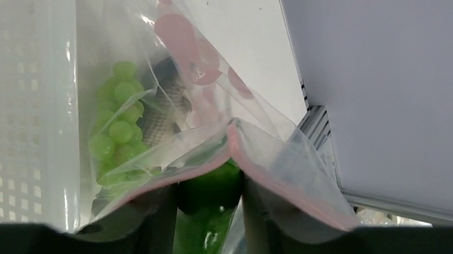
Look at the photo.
Question: Looking at this photo, which direction (right or left) should the gripper shift to line up with the green grapes located at 121,130?
Answer: left

Question: Between the green chili pepper located at 195,253 and the grey fish located at 158,115, which sits farther from the robot's fingertips?
Answer: the grey fish

Question: To place the green chili pepper located at 195,253 at the green grapes located at 121,130, would a person move it down or up in the picture?
Answer: up

Question: When the green chili pepper located at 195,253 is the comparison point, does the green grapes located at 121,130 sit farther from the camera or closer to it?
Answer: farther

